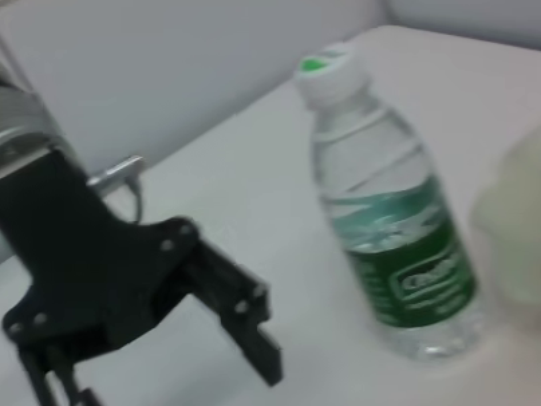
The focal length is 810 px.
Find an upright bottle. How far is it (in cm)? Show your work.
Pixel: (389, 224)
Edge pixels: (321, 50), (448, 357)
Span in the image = sqrt((448 - 321)**2 + (357 - 50)**2) = 332 px
Actual span ~ 17.6 cm
Depth = focal length * actual span / span in the image = 810 * 17.6 / 332 = 42.9 cm
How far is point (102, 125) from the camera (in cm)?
84.0
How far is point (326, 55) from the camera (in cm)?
38.2
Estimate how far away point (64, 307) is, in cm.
34.6
